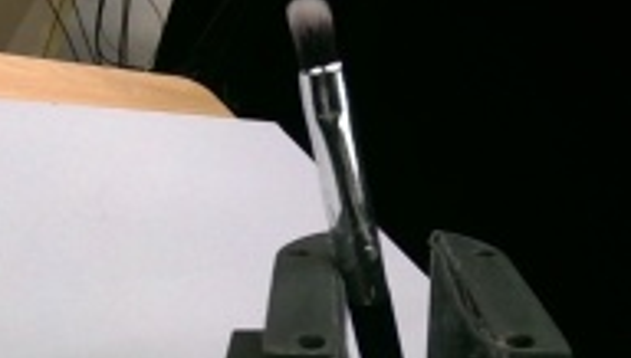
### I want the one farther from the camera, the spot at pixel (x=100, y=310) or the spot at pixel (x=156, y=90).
The spot at pixel (x=156, y=90)

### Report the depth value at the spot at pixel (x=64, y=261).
33.7 cm

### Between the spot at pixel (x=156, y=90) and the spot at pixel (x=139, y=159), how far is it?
16.1 cm

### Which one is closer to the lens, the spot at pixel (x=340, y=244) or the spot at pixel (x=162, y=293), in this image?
The spot at pixel (x=340, y=244)

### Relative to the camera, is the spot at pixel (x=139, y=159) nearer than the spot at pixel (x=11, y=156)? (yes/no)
No

